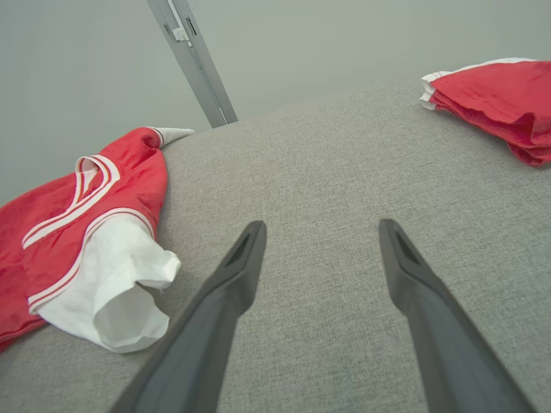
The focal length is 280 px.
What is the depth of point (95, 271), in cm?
18.3
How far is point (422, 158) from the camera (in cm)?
24.6
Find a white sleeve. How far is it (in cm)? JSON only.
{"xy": [104, 310], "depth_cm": 15.7}
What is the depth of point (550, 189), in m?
0.196
